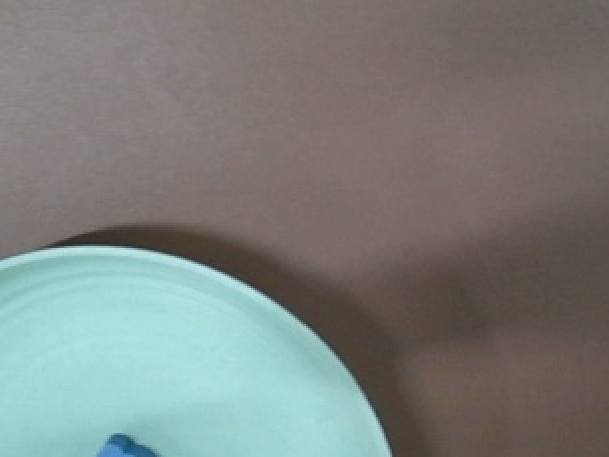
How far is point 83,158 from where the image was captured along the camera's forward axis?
27.0cm

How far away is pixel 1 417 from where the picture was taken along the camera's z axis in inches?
11.45

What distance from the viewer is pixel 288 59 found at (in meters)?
0.259

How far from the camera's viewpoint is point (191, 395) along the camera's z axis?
28.4cm

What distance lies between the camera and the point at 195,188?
27.0 cm

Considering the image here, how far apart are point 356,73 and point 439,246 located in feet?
0.212

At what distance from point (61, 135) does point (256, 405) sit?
117mm

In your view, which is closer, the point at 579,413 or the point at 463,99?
the point at 463,99

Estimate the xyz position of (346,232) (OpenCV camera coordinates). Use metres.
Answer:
(0.015, 0.002, 0.270)

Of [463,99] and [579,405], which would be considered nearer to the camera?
[463,99]

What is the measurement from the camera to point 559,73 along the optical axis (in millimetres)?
254

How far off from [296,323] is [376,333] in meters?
0.042

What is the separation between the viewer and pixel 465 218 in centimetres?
26.6

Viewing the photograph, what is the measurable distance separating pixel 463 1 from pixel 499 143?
0.047m

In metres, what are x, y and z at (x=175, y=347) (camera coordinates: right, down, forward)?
(-0.046, 0.043, 0.279)

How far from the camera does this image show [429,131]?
0.856 feet

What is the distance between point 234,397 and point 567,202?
0.446ft

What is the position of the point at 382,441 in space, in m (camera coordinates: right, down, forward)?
(0.026, 0.071, 0.255)

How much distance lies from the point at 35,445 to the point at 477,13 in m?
0.222

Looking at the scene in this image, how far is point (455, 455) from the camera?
0.286 metres
